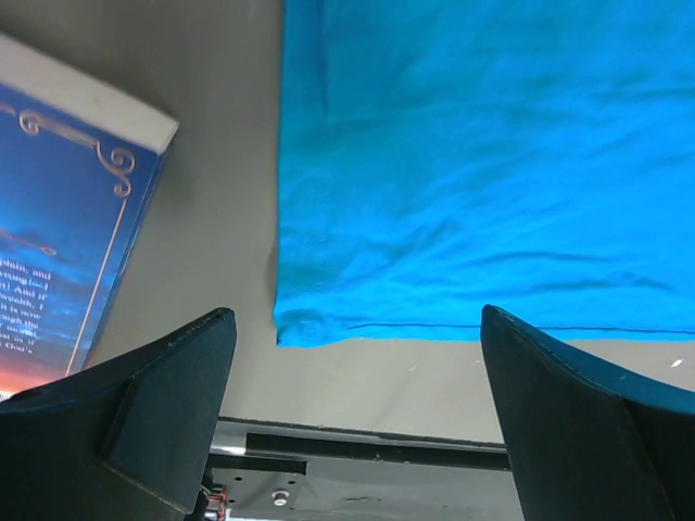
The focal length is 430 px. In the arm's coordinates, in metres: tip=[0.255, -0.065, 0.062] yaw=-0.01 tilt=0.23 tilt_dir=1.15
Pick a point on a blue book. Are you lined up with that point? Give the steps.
Blue book: at (83, 147)
Spot straight below the gripper: (346, 235)
Offset right in the image ≈ -0.082 m
Offset up in the image ≈ 0.057 m
Image right, in the arm's axes = (cos(yaw), sin(yaw)) = (cos(-0.01), sin(-0.01)) = (1.000, -0.010)
Image up, in the arm's axes = (-sin(yaw), cos(yaw)) = (0.010, 1.000)
Move = offset right · image right + offset up · image up = -0.082 · (1.000, -0.010) + 0.057 · (0.010, 1.000) = (-0.081, 0.058) m
New position = tip + move = (0.255, -0.065) + (-0.081, 0.058) = (0.174, -0.007) m
Length of the move = √((-0.081)² + 0.058²) = 0.100 m
Lined up (within 0.02 m)? 0.100 ≥ 0.02, so no
